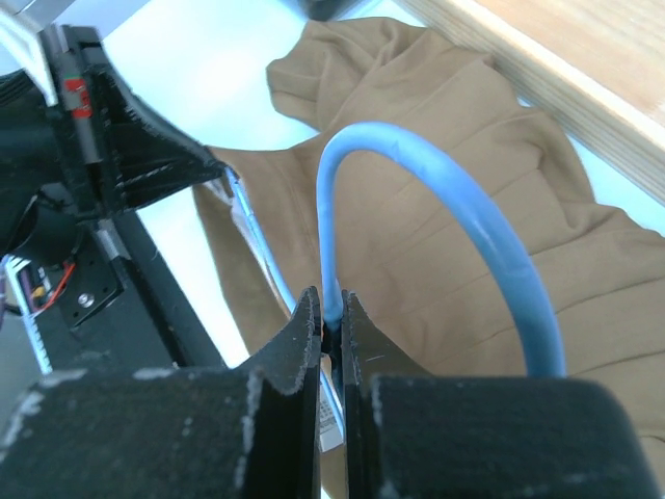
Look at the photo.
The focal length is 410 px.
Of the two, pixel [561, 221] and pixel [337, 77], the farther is pixel [337, 77].
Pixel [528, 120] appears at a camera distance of 33.2 cm.
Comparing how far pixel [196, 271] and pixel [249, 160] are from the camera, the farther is pixel [196, 271].
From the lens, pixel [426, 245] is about 33.6 cm away.
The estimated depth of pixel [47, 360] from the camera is 42.2 cm.
